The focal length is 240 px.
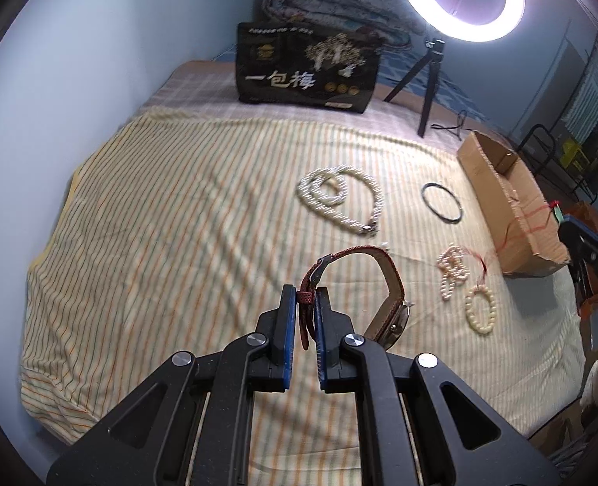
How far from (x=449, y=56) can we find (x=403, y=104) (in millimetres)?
1422

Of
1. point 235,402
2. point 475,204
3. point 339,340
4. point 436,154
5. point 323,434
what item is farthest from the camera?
point 436,154

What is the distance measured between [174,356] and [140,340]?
14.3 cm

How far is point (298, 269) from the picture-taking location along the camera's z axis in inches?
8.53

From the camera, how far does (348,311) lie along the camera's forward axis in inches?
8.03

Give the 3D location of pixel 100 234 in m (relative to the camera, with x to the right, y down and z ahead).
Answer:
(-0.222, -0.007, 0.200)

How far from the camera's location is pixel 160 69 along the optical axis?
343 millimetres

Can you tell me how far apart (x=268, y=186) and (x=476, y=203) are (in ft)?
1.042

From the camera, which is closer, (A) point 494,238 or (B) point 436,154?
(A) point 494,238

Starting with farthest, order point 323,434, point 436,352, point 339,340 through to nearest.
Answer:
1. point 436,352
2. point 323,434
3. point 339,340

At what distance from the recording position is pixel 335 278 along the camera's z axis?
0.217 meters

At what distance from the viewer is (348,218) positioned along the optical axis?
0.246 meters

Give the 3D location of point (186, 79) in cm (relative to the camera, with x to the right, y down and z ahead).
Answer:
(-24.6, -34.8, 38.5)

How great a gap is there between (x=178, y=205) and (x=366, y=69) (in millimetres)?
353

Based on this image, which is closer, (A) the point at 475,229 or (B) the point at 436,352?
(B) the point at 436,352

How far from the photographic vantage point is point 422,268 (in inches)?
9.13

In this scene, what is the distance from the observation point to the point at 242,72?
302 millimetres

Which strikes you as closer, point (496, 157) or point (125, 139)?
point (125, 139)

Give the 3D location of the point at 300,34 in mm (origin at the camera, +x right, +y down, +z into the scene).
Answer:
(1, -315, 260)

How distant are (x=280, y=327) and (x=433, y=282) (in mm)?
204

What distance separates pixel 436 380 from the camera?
5.4cm

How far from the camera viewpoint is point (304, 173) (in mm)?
276
